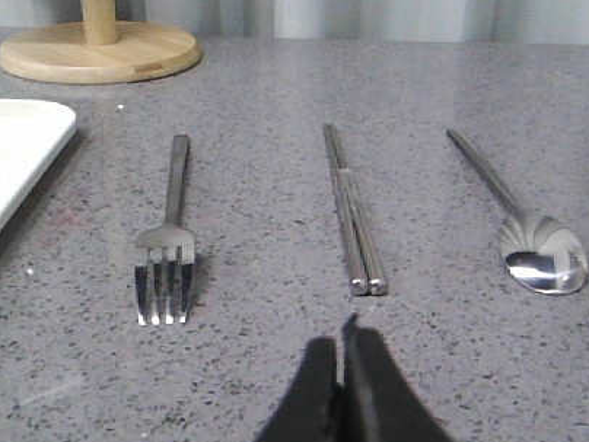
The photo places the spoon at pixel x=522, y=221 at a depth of 33.3 cm.
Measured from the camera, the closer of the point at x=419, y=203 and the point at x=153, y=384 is the point at x=153, y=384.
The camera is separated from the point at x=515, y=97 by 51.4 cm.
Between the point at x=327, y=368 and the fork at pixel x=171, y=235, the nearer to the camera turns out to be the point at x=327, y=368.
